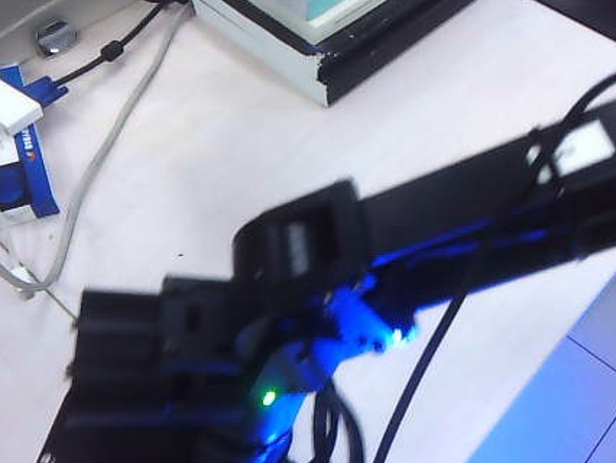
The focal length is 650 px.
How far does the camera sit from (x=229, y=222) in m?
0.61

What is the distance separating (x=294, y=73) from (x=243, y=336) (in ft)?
1.54

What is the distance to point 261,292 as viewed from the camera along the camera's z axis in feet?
0.85

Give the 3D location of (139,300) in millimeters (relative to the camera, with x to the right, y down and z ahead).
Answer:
(-75, 31, 296)

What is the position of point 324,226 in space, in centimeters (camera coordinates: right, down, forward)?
(0.7, -0.2, 26.0)

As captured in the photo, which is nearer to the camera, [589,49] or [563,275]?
[563,275]

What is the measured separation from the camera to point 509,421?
4.081 feet

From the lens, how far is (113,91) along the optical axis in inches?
27.63

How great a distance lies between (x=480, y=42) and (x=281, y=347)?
60.2 centimetres

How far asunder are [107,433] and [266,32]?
1.530 feet

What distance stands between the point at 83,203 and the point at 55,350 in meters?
0.15

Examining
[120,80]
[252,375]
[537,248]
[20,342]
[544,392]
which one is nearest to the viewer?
[537,248]

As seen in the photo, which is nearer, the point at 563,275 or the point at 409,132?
the point at 563,275

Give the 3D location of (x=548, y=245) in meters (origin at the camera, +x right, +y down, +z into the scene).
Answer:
(0.088, 0.005, 0.238)

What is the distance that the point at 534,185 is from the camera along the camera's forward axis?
236 mm

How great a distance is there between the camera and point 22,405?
50.7 cm

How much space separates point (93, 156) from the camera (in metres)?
0.65

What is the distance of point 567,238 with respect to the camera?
0.24 meters

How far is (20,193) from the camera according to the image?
59.8 centimetres

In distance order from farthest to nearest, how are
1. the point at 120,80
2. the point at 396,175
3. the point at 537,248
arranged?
1. the point at 120,80
2. the point at 396,175
3. the point at 537,248

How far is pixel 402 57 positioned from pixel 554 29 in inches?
7.51

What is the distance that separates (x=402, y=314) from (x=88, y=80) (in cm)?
56.9

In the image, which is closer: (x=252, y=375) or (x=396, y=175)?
(x=252, y=375)
